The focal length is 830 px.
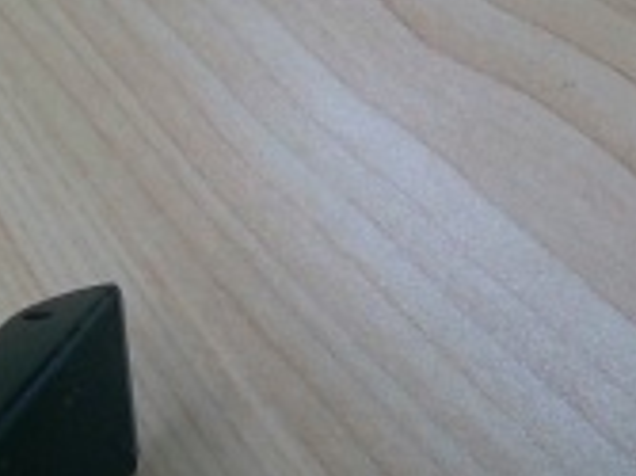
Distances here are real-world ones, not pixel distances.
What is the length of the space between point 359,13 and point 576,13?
3.6 centimetres

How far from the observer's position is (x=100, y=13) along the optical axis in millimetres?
143

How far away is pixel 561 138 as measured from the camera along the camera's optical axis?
12.4 centimetres

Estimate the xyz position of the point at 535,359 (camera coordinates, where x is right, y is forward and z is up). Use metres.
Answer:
(0.028, 0.106, -0.016)

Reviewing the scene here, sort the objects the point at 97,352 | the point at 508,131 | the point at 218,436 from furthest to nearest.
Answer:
the point at 508,131 → the point at 218,436 → the point at 97,352

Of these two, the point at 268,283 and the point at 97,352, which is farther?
the point at 268,283

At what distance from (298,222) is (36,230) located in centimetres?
3.7

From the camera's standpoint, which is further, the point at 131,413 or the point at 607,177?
the point at 607,177

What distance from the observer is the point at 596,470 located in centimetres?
9.8

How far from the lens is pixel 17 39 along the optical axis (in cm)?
14.0

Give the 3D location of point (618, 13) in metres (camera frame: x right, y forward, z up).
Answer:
(0.051, 0.137, 0.038)

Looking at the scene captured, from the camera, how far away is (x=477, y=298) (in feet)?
0.364

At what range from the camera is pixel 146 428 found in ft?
0.344

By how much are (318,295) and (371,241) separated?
0.011 m

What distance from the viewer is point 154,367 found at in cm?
10.9

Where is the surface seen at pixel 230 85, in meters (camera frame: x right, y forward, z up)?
(-0.013, 0.133, 0.024)

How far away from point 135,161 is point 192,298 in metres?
0.025

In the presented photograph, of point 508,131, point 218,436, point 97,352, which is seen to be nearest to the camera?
point 97,352

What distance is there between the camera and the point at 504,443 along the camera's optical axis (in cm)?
10.0

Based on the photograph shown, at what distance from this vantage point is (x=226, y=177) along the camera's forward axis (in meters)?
0.124

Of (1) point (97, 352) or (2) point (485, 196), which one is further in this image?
(2) point (485, 196)
